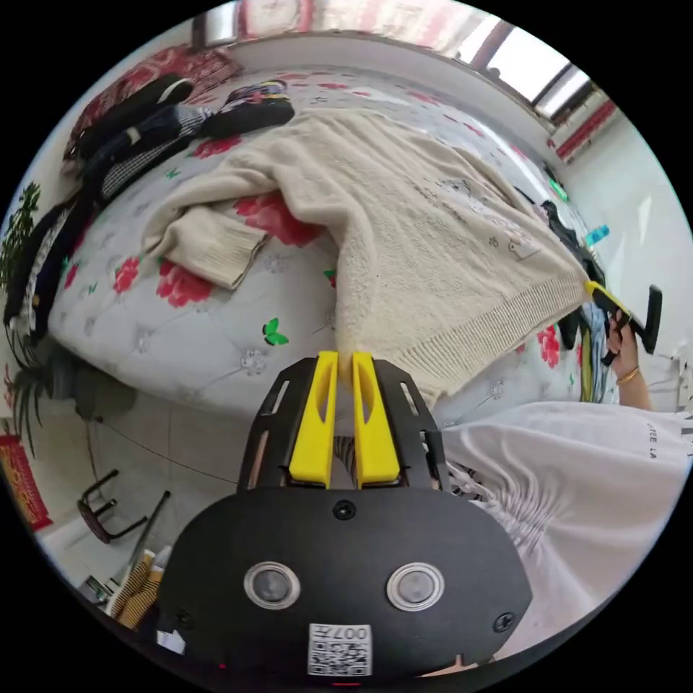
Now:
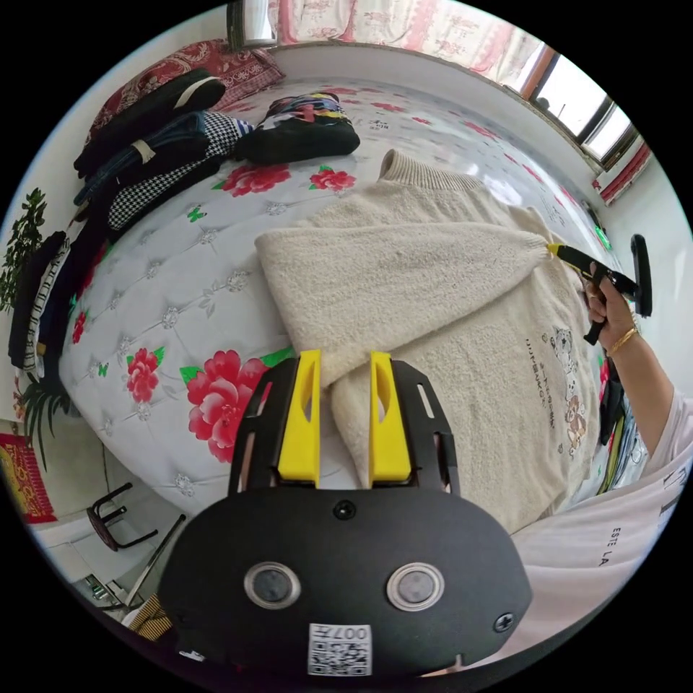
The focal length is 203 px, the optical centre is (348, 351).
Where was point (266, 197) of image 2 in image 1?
[224, 156]
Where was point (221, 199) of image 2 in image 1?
[191, 162]
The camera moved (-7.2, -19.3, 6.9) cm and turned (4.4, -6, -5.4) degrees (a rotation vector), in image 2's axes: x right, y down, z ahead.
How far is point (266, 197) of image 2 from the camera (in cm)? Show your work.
Same point in image 1: (224, 156)
Lens distortion: too large to triangulate
Depth ~ 27.6 cm
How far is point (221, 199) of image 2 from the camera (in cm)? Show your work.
Same point in image 1: (191, 162)
Lens distortion: too large to triangulate
Depth ~ 27.2 cm
